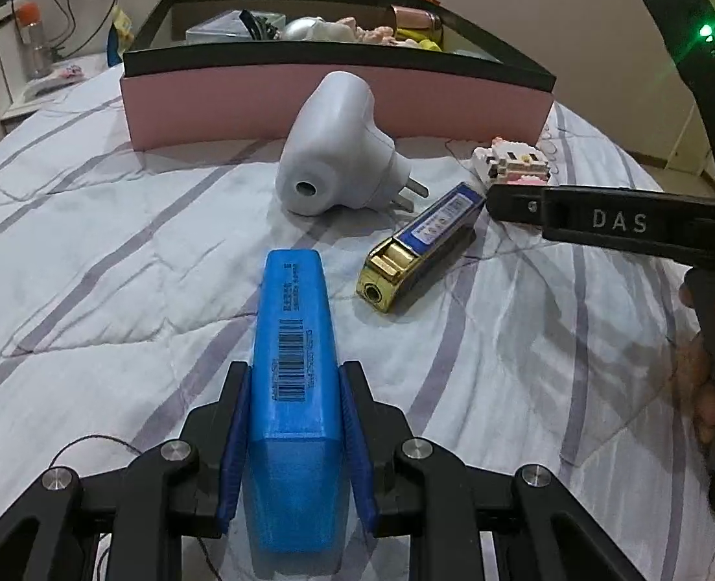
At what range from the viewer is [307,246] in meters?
0.159

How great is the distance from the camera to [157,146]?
0.191 metres

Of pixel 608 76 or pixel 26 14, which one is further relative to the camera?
pixel 608 76

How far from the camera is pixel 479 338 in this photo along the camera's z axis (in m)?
0.145

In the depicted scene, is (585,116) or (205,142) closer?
(205,142)

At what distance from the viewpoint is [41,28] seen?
0.726m

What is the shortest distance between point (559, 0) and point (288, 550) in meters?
1.987

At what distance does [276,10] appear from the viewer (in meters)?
0.325

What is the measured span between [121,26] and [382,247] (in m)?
1.184

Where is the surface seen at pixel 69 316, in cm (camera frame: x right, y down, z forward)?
(-10.1, 1.1, 11.5)

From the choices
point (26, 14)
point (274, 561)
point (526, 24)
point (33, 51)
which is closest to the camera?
point (274, 561)

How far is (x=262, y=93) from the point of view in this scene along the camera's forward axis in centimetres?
18.7

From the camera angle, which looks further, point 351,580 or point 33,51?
point 33,51

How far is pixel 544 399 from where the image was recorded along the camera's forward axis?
0.132m

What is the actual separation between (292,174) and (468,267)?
0.084m

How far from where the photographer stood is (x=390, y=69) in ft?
0.643

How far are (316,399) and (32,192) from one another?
0.583ft

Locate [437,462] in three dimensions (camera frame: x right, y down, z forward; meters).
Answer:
(0.018, 0.035, 0.076)

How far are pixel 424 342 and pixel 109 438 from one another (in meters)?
0.107

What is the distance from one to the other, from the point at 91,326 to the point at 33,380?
0.029 m

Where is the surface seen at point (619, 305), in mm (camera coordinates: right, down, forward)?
(136, 9, 173)

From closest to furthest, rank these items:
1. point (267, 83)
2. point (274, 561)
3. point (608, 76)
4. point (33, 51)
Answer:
point (274, 561) < point (267, 83) < point (33, 51) < point (608, 76)

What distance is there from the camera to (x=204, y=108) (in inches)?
7.22
